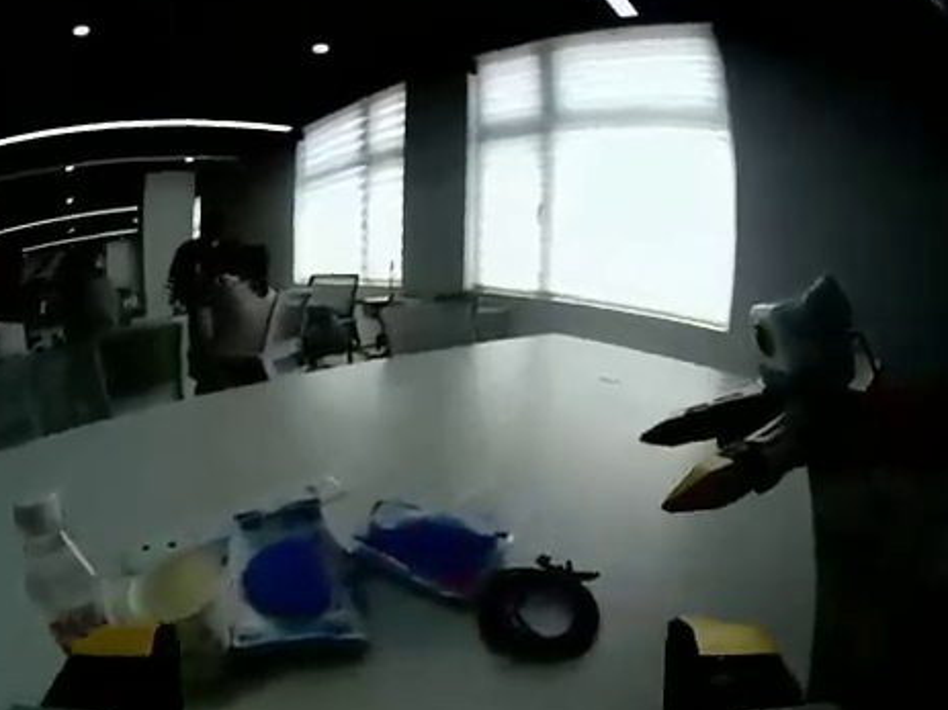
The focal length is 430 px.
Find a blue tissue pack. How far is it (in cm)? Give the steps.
Location: (445, 553)
Edges: (417, 585), (442, 511)
Size in the image = √((442 - 417)² + (585 - 511)²) = 78 px
Actual size ≈ 7.7 cm
Depth = focal length × actual size / size in the image = 430 × 7.7 / 78 = 42.4 cm
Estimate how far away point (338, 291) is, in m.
2.664
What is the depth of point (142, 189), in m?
3.763
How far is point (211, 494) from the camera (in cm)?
52.4
